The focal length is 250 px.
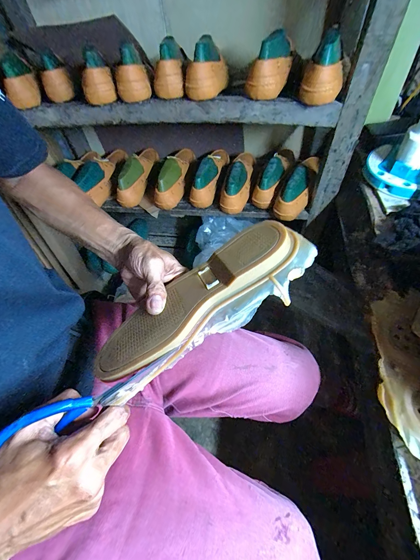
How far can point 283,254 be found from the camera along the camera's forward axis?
0.926 ft

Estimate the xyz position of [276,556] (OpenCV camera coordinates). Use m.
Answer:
(0.077, 0.319, 0.292)

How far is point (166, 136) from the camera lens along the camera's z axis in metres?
1.048

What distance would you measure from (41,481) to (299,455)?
0.750 meters

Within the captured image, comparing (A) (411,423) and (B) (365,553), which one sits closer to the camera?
(A) (411,423)

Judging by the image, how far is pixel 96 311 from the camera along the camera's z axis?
1.436ft

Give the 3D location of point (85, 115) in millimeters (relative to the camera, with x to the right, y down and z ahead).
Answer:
(-300, -397, 611)

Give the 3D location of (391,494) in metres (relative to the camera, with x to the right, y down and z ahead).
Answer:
(0.423, 0.500, 0.590)

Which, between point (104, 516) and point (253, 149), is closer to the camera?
point (104, 516)

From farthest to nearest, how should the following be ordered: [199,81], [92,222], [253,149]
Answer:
[253,149]
[199,81]
[92,222]

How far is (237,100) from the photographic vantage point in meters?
0.544

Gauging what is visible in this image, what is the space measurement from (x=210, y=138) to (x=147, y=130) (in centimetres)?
26.6

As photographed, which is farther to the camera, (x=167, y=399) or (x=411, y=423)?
(x=167, y=399)

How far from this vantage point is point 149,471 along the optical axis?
12.84 inches

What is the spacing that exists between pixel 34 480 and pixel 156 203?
0.704m

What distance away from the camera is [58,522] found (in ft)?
0.679

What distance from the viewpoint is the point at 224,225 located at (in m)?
0.825

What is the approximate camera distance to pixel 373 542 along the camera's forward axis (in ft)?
1.960

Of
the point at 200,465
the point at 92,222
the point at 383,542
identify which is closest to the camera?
the point at 200,465

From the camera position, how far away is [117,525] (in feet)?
0.951

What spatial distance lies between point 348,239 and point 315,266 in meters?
0.111

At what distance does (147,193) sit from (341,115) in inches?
24.69

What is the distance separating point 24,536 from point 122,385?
0.400ft
